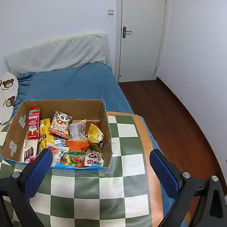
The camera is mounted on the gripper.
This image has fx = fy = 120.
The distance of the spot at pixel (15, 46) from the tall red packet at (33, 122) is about 157 cm.
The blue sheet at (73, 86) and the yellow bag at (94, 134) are 93 cm apart.
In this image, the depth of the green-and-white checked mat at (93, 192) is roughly 31 cm.
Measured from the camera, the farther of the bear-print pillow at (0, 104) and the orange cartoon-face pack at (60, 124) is the bear-print pillow.
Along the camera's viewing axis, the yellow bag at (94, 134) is 38 cm out.
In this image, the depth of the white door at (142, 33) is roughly 149 cm.
